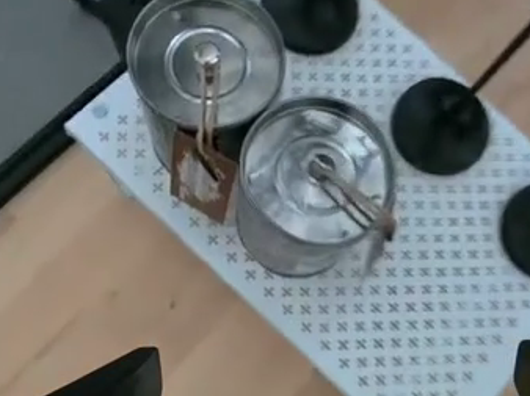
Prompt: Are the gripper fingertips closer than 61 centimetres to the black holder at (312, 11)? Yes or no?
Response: Yes.

